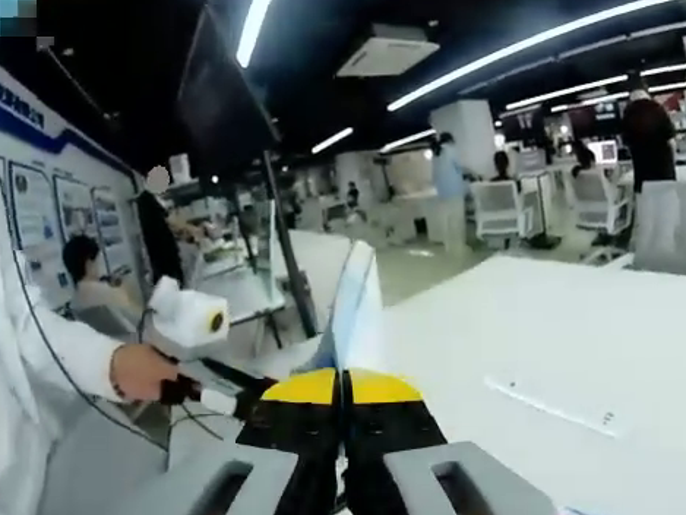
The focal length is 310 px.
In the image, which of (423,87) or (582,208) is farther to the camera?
(423,87)

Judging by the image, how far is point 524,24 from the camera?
2.39 metres

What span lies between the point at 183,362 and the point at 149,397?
7.3cm

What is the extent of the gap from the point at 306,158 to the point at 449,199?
2.32 metres

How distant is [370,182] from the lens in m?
4.90

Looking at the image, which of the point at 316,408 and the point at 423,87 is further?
the point at 423,87

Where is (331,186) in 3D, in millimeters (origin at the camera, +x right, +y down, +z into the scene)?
(-180, -1109, 4768)

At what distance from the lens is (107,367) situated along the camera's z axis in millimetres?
248

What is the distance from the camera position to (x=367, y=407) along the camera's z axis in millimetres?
83

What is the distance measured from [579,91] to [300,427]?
5725mm

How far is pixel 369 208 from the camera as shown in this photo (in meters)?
4.96

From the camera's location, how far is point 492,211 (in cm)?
279.4

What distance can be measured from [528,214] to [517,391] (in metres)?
2.94

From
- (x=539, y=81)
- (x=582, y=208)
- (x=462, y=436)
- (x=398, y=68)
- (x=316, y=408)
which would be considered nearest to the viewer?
(x=316, y=408)

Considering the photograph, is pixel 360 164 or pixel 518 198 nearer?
pixel 518 198

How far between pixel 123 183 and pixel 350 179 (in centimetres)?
377.1

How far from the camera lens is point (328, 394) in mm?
90

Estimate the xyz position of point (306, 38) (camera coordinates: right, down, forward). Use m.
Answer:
(-0.360, -2.199, 2.555)

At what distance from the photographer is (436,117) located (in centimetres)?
497.5

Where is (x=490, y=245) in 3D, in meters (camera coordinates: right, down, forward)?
(1.716, -0.116, 3.321)

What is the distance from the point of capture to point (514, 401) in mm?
418

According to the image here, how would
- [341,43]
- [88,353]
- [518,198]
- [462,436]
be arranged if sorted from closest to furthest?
[88,353], [462,436], [518,198], [341,43]

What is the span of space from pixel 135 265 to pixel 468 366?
4.64 m
